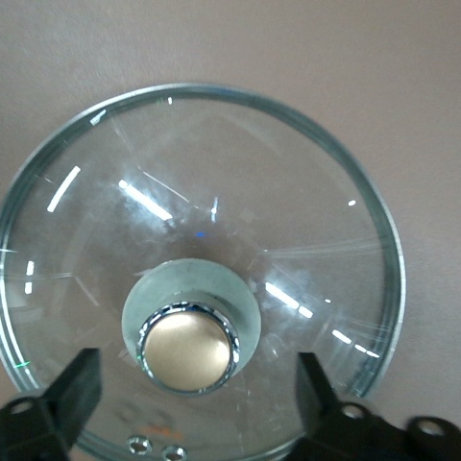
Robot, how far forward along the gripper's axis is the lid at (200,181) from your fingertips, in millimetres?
About 44 millimetres along the axis.
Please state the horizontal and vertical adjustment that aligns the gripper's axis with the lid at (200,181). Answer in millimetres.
It's 1 millimetre to the left and 87 millimetres up.
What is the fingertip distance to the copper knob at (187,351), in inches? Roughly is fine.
About 1 inch.
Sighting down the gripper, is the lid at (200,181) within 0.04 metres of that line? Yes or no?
no
